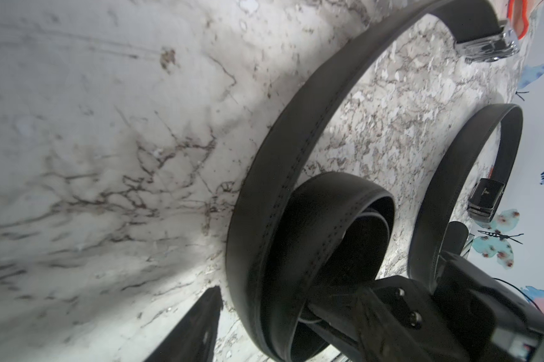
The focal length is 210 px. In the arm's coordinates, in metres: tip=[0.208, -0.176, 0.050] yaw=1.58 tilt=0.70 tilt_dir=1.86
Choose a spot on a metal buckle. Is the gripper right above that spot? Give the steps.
Metal buckle: pixel (493, 48)
Spot straight below the gripper: (273, 285)
Offset right in the image ~ 0.277 m
Offset up in the image ~ 0.131 m
Image right, in the arm's axes = (cos(yaw), sin(yaw)) = (cos(1.58), sin(1.58)) = (-0.009, 1.000)
Image up, in the arm's axes = (-sin(yaw), cos(yaw)) = (-1.000, -0.009)
Move = offset right * image right + offset up * image up = 0.277 * (-0.009, 1.000) + 0.131 * (-1.000, -0.009) = (-0.133, 0.276) m
Goal = tip + move = (0.208, -0.176) + (-0.133, 0.276) = (0.075, 0.100) m
Distance to move = sqrt((-0.133)**2 + 0.276**2) = 0.306 m
Lined up (within 0.02 m)? 0.306 >= 0.02, so no
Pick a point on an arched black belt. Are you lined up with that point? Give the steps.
Arched black belt: pixel (463, 9)
Spot straight below the gripper: (273, 285)
Offset right in the image ~ 0.199 m
Offset up in the image ~ 0.149 m
Image right, in the arm's axes = (cos(yaw), sin(yaw)) = (cos(1.58), sin(1.58)) = (-0.009, 1.000)
Image up, in the arm's axes = (-sin(yaw), cos(yaw)) = (-1.000, -0.009)
Move = offset right * image right + offset up * image up = 0.199 * (-0.009, 1.000) + 0.149 * (-1.000, -0.009) = (-0.151, 0.198) m
Goal = tip + move = (0.208, -0.176) + (-0.151, 0.198) = (0.057, 0.022) m
Distance to move = sqrt((-0.151)**2 + 0.198**2) = 0.249 m
Lined up (within 0.02 m)? 0.249 >= 0.02, so no
